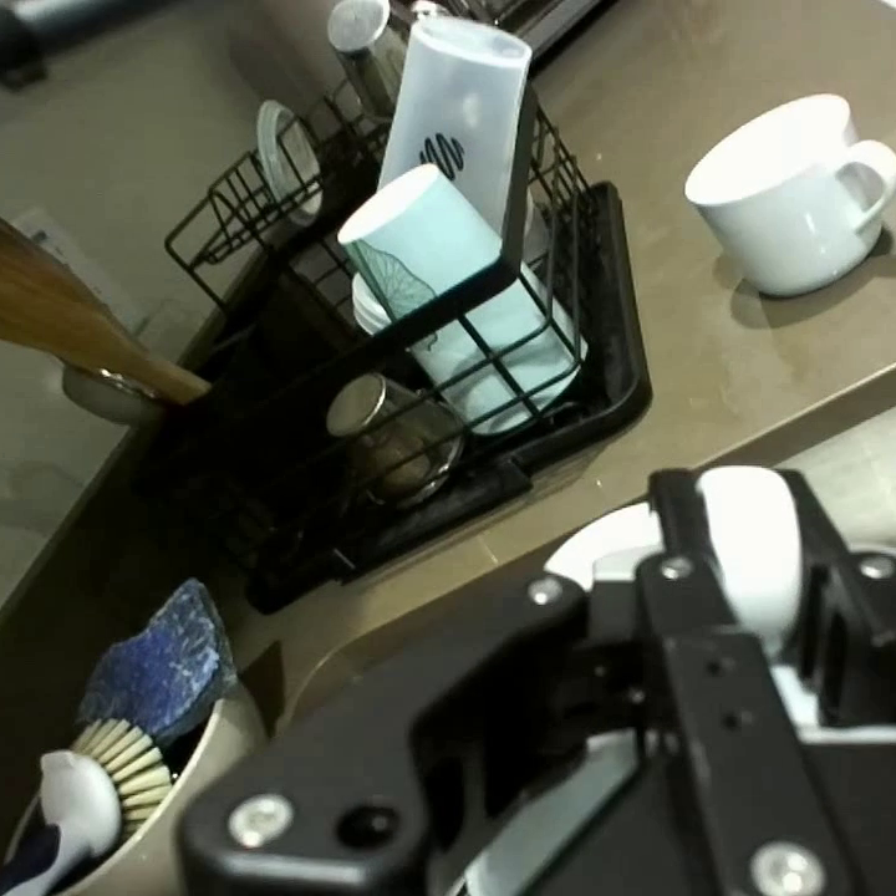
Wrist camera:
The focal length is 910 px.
Prompt: If the robot picked up the white mug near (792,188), which horizontal direction would it need to carry it to reach the black dish rack near (249,471)?
Response: left

Prompt: which direction does the black dish rack near (249,471) need to be dragged to reach the white handle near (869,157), right or left?
Response: right

Prompt: Does the white mug span less than 50 mm in width?
Response: no

Prompt: Down or up in the picture: which way must the white mug go to end up at the black dish rack near (249,471)?
Response: down

Prompt: On the screen, to get to the black dish rack near (249,471), which vertical direction does the white handle need to take?
Response: down

